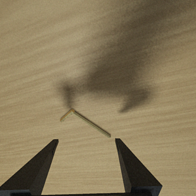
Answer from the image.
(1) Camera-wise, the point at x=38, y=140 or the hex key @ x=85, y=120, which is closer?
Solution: The hex key @ x=85, y=120
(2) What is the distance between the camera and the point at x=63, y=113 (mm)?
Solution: 163 millimeters
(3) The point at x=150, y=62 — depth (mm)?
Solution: 111 millimeters
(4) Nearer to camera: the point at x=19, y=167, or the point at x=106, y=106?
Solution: The point at x=106, y=106
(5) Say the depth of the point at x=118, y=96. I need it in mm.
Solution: 139 millimeters
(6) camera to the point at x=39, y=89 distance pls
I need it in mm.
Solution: 139 millimeters
